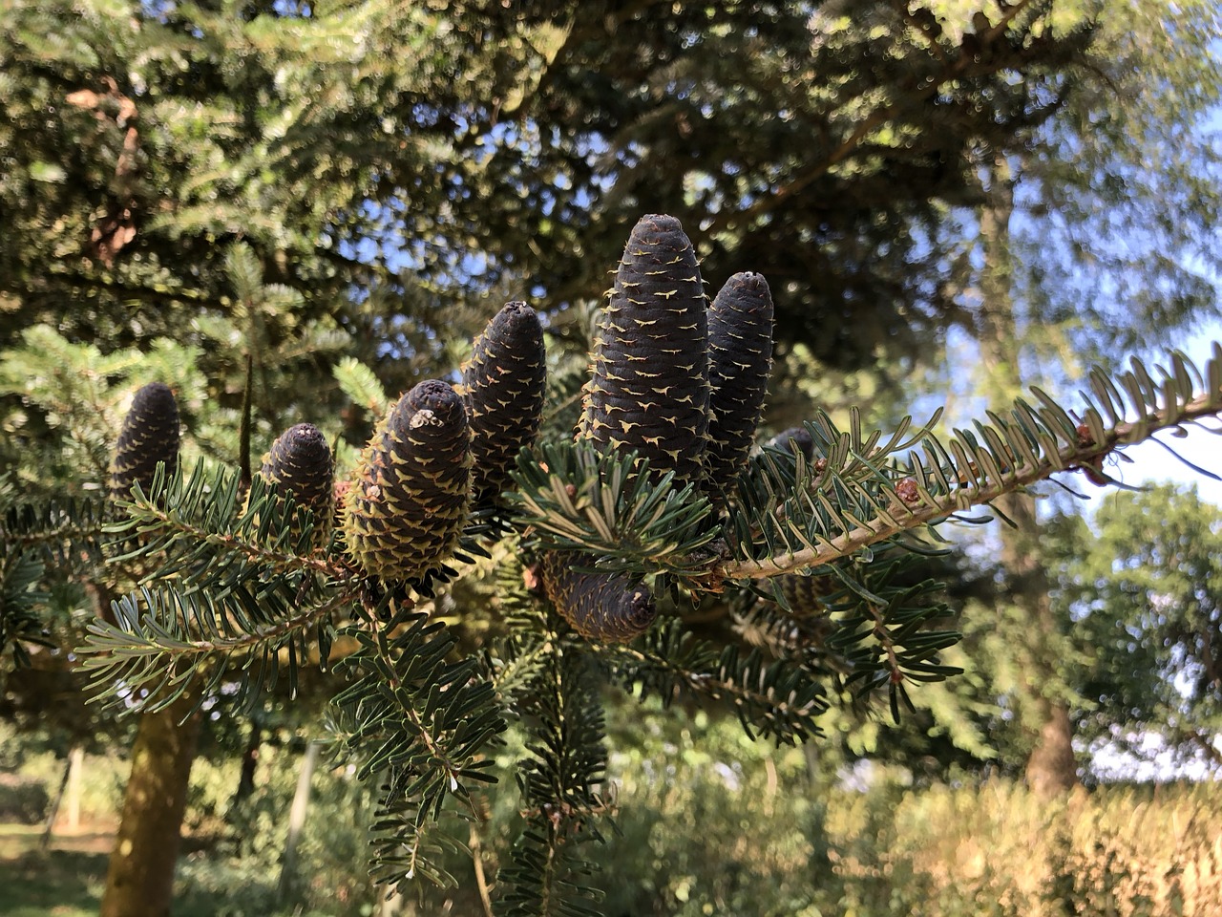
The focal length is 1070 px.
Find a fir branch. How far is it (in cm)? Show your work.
Location: (203, 641)
Edges: (81, 668), (354, 599)
Apparent span = √((354 - 81)² + (668 - 599)²) = 282 px
True span ≈ 8.4 cm
Depth = focal length · true span / apparent span = 1070 · 8.4 / 282 = 31.9 cm
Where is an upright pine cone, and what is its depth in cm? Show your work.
Location: (654, 353)
Edges: (651, 466), (657, 214)
Apparent span = √((657 - 651)² + (466 - 214)²) = 252 px
True span ≈ 7.0 cm
Depth = focal length · true span / apparent span = 1070 · 7.0 / 252 = 29.7 cm
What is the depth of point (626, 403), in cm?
30.0
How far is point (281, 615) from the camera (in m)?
0.325
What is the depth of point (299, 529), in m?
0.332
